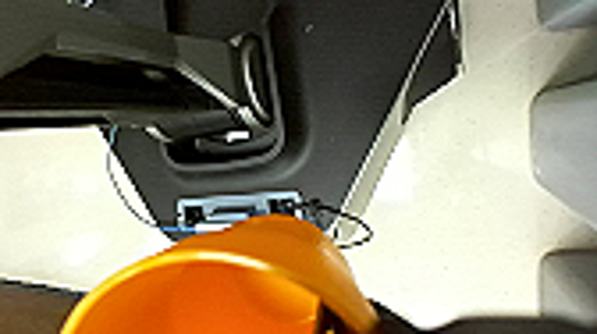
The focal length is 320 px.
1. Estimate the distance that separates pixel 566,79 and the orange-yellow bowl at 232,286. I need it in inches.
About 28.7 inches
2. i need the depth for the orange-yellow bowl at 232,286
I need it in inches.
About 6.8 inches
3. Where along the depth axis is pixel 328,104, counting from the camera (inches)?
About 17.2 inches
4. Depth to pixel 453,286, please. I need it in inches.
About 29.0 inches
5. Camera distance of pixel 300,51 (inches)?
About 17.7 inches
